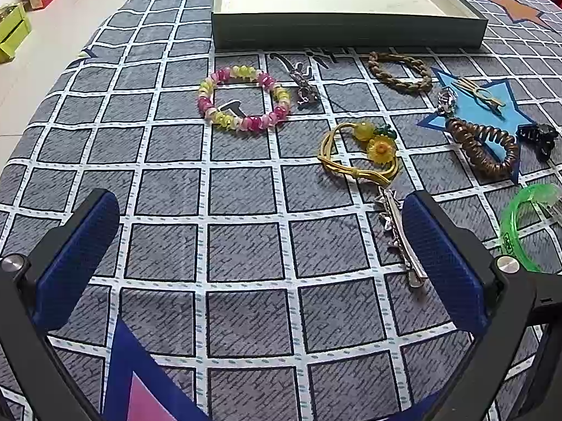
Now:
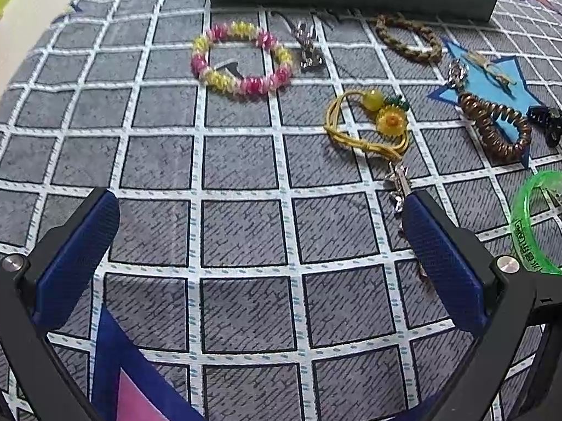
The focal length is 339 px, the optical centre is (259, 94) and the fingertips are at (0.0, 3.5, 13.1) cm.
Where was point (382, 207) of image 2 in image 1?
[372, 226]
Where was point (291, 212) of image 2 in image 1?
[288, 233]
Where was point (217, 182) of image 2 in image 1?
[222, 208]
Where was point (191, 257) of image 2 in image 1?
[199, 273]
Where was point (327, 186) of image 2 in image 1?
[321, 209]
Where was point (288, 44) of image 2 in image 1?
[286, 84]
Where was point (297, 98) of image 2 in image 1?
[294, 133]
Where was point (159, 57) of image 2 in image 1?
[168, 99]
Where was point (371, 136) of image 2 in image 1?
[362, 163]
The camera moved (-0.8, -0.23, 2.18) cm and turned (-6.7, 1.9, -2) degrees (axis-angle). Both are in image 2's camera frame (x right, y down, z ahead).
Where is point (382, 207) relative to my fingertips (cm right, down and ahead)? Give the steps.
Match in image 1: (372, 226)
Lens distortion: noticeable, but triangulation still works here
Without the rotation = (372, 226) rotated by (6.7, -1.9, 2) degrees = (352, 185)
Parallax in x = 352 - 382 = -30 px
Pixels from centre = 352 - 259 = 93 px
Depth = (focal length × move right - pixels from centre × move ahead) / parallax = (339 × (-0.8) - 93 × 2.18) / (-30) = (-271.2 - 202.74) / (-30) = -473.94 / (-30) = 15.8 cm
Right of the camera ≈ 6.3 cm
Down from the camera ≈ 5.8 cm
Offset = (right, down, depth) - fingertips = (6.3, 5.8, 15.8) - (0.0, 3.5, 13.1) = (6.3, 2.3, 2.7) cm
Between the fingers? no
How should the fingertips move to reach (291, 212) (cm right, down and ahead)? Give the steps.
Match in image 1: (288, 233)
Lens distortion: too large to triangulate
Depth by eye ≈ 15.4 cm
Right of the camera ≈ 1.5 cm
Down from the camera ≈ 5.6 cm
Offset = (right, down, depth) - fingertips = (1.5, 5.6, 15.4) - (0.0, 3.5, 13.1) = (1.5, 2.1, 2.3) cm
Between the fingers? no
